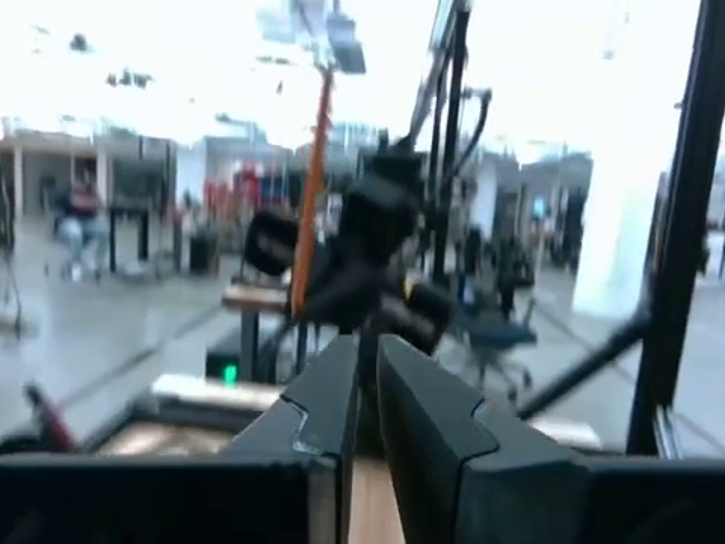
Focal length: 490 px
Q: depth of the spot at (x=391, y=53)
A. 9 ft
B. 15 ft
A: B
Q: Find the distance between the spot at (x=68, y=227) and the camera.
A. 15 ft
B. 2 ft
C. 4 ft
D. 8 ft
A: A
Q: depth of the spot at (x=104, y=275)
A. 17 ft
B. 114 ft
C. 32 ft
D. 60 ft
A: A
Q: Looking at this photo, what's the depth of the spot at (x=71, y=216)?
A. 9 ft
B. 15 ft
C. 3 ft
D. 6 ft
A: B
Q: Estimate how far from the lens the spot at (x=236, y=340) is.
A. 33 ft
B. 16 ft
C. 7 ft
D. 69 ft
A: C
Q: At what distance from the camera does the spot at (x=144, y=61) appear?
A. 8 ft
B. 4 ft
C. 15 ft
D. 27 ft
A: C
Q: I want to know how far the spot at (x=144, y=61) is from the spot at (x=71, y=216).
A. 8 ft
B. 6 ft
A: B
